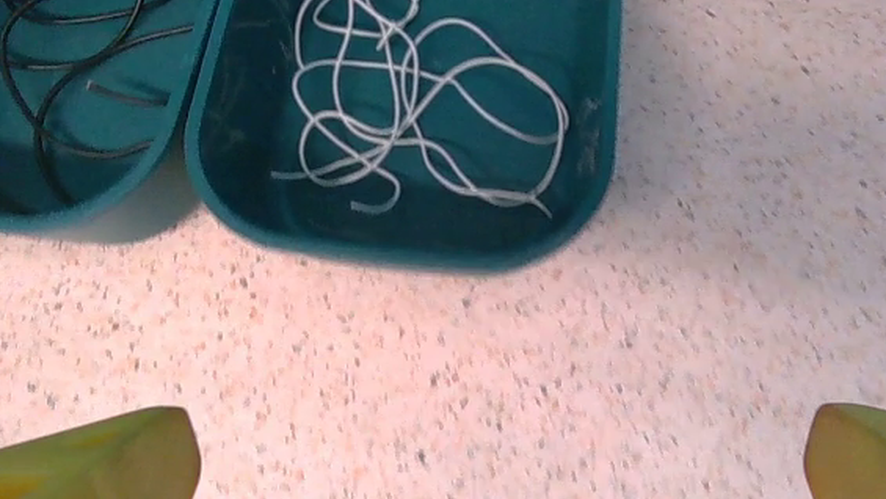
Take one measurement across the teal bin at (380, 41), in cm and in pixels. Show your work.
True size ~ 16.4 cm
Edge pixels: (211, 34), (618, 53)
Size in the image = sqrt((618 - 211)**2 + (53 - 34)**2) = 407 px
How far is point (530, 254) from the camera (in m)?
0.219
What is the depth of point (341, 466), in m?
0.256
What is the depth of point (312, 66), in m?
0.308
